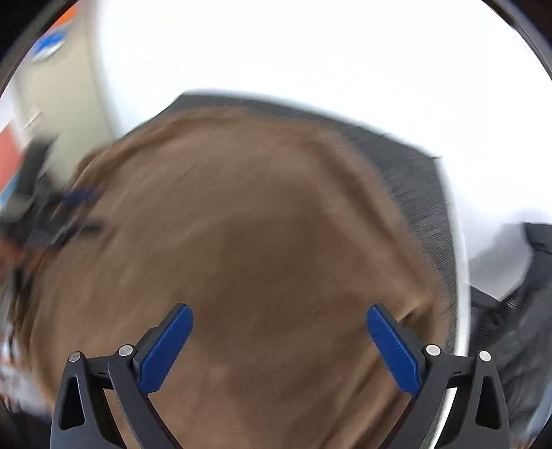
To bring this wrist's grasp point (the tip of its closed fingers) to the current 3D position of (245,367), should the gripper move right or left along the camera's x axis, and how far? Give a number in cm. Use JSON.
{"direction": "left", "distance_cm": 3.0}

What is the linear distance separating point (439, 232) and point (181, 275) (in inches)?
14.67

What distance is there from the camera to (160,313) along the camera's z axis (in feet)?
0.620

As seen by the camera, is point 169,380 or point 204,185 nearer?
point 169,380

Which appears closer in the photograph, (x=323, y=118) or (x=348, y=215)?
(x=348, y=215)

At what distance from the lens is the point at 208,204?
266 millimetres

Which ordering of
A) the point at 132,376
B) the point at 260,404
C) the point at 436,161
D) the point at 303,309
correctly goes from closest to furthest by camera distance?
the point at 132,376 < the point at 260,404 < the point at 303,309 < the point at 436,161

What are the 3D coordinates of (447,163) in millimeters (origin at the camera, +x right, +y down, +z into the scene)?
(451, -200, 410)

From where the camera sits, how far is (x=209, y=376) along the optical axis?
15.8 cm

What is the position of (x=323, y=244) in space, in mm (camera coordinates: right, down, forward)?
(52, 6, 242)

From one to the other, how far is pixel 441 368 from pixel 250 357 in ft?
0.522

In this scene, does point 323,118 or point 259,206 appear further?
point 323,118

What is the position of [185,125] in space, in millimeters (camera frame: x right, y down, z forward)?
(-187, -231, 364)

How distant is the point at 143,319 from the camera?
18.4 centimetres

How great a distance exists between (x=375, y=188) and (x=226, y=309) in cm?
27.2

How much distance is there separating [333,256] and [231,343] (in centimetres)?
14.1

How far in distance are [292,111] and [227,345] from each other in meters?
0.501

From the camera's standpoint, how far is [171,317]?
9.1 centimetres

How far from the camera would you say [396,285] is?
21.7 cm

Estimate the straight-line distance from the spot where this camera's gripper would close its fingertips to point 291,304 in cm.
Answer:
8.0

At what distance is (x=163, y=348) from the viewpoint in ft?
0.239

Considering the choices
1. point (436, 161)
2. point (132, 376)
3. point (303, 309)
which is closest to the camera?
point (132, 376)

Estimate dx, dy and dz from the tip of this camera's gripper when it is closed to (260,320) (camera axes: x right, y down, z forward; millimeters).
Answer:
(-18, 41, 64)

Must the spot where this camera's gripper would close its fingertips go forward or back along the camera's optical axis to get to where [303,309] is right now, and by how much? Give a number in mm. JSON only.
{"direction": "forward", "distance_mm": 71}

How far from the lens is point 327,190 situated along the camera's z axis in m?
0.288

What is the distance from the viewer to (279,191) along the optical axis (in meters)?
0.282

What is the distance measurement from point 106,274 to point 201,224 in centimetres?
15.1
